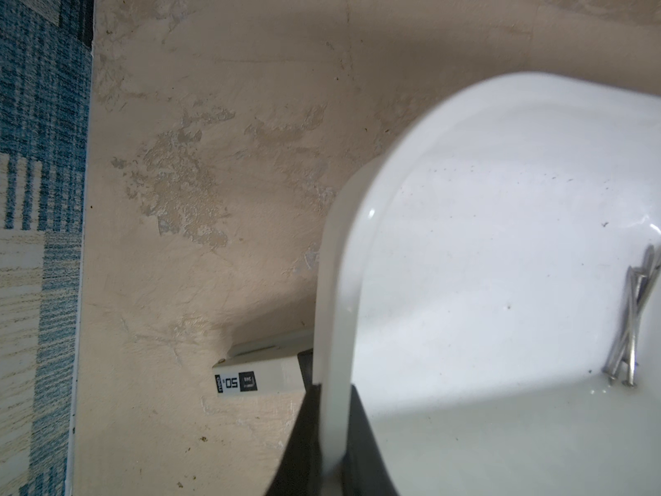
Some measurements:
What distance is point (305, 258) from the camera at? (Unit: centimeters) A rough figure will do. 24cm, roughly.
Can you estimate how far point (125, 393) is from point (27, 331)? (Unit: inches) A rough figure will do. Roughly 5in.
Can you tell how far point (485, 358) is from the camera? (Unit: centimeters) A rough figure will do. It's 15cm away.
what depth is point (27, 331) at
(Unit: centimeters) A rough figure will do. 30cm from the camera.
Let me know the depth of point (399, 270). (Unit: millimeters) About 127mm.
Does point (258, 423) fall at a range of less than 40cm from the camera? Yes.
